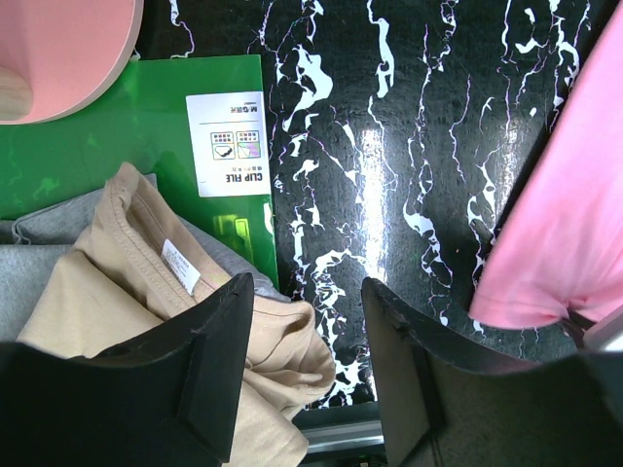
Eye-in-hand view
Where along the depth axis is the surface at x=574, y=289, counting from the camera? approx. 33.6 centimeters
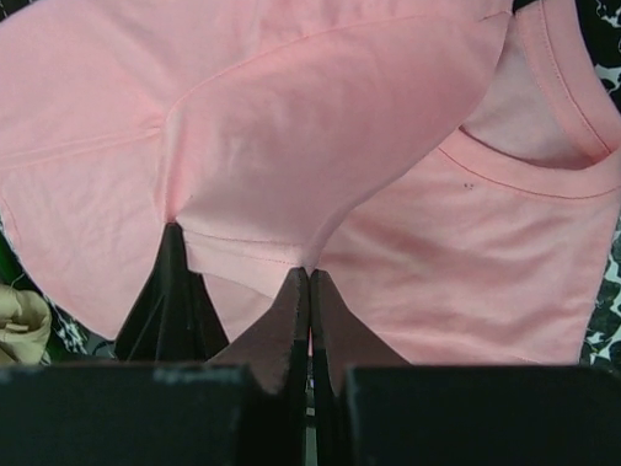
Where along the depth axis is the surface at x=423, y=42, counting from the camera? approx. 21.4 centimeters
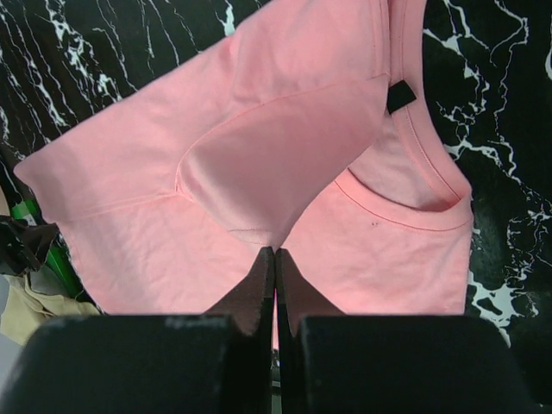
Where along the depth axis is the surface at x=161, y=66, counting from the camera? approx. 32.9 centimeters
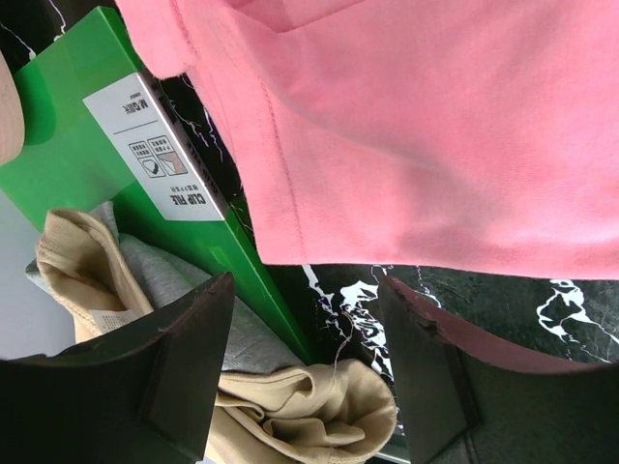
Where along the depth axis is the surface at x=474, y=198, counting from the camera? approx. 12.3 centimeters
